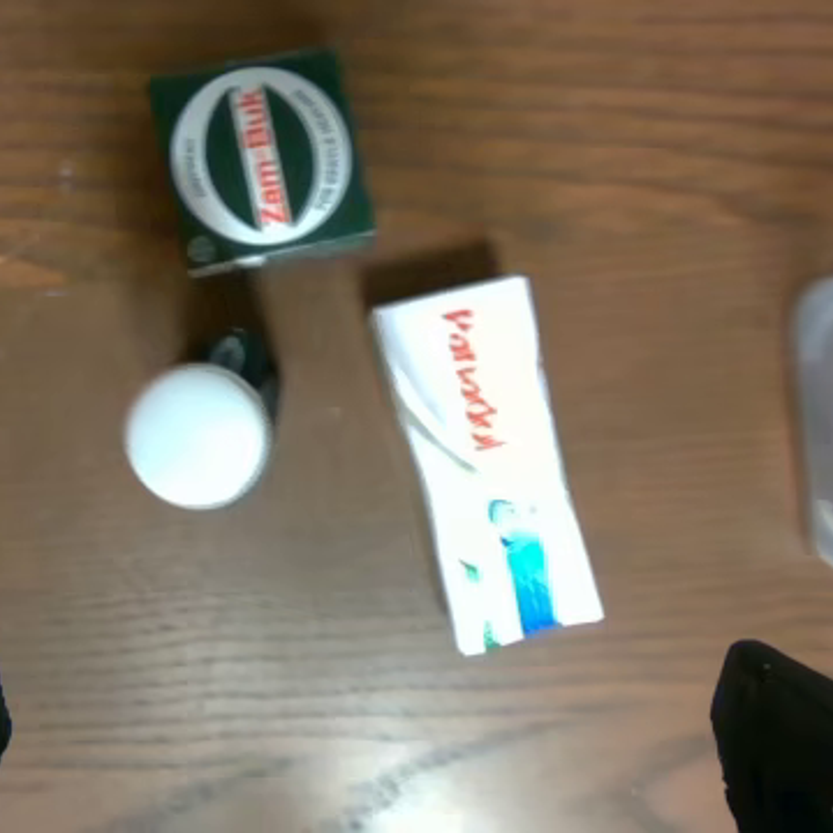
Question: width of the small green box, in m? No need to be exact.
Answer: Approximately 0.06 metres.

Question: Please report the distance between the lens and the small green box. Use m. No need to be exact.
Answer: Depth: 0.24 metres.

